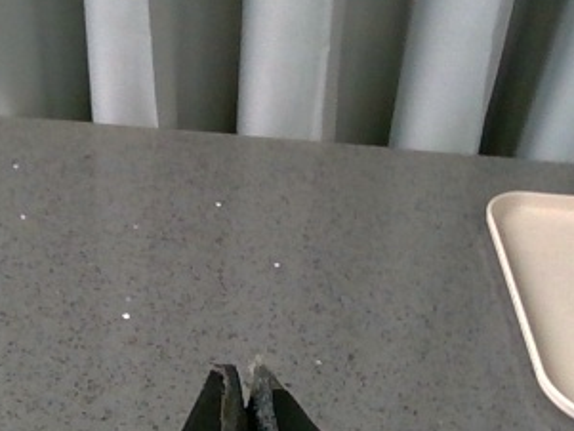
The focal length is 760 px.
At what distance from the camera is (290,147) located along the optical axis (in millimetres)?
654

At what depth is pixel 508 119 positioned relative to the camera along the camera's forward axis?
2.228ft

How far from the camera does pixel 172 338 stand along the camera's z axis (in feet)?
1.433

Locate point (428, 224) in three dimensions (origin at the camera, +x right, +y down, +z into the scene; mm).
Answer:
(99, 6, 567)

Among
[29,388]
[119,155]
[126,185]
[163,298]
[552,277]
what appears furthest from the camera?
[119,155]

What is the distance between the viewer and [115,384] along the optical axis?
400mm

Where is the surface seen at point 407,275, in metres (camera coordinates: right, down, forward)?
(0.076, 0.039, 0.511)

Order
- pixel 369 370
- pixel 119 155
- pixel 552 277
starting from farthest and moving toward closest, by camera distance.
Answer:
1. pixel 119 155
2. pixel 552 277
3. pixel 369 370

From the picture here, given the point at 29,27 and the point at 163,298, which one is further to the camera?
the point at 29,27

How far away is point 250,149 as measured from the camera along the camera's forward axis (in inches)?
25.42

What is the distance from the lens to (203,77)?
65.6 centimetres

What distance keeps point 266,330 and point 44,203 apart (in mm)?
208

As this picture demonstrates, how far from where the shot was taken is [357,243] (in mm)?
539

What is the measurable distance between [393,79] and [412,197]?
0.117 m

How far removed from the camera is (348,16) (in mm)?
601

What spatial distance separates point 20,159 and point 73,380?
265 millimetres

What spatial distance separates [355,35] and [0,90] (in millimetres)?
306

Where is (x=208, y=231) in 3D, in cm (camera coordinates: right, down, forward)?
(-5.6, 1.1, 53.4)

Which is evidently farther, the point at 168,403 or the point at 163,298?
the point at 163,298

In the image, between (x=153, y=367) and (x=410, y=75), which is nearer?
(x=153, y=367)

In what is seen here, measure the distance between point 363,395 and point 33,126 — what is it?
1.306ft

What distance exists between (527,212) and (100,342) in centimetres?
33.5

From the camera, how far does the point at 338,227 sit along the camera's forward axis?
554 mm
